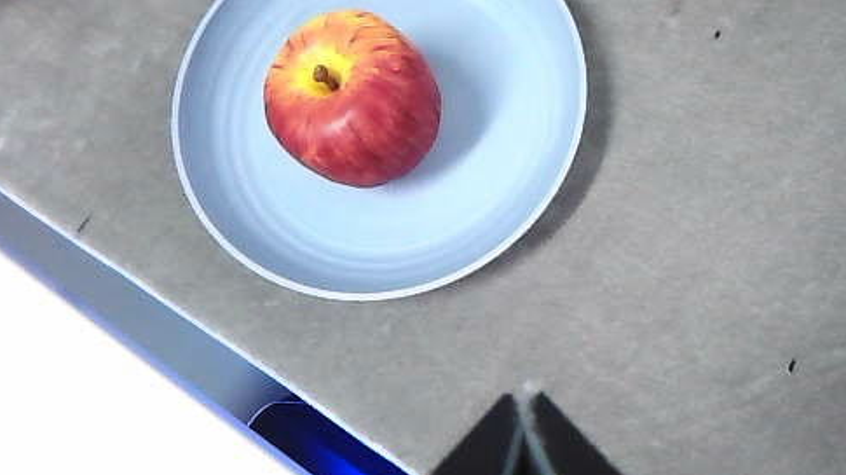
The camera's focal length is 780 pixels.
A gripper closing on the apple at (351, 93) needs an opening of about 0.074 m.
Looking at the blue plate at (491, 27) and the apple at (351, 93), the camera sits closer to the apple.
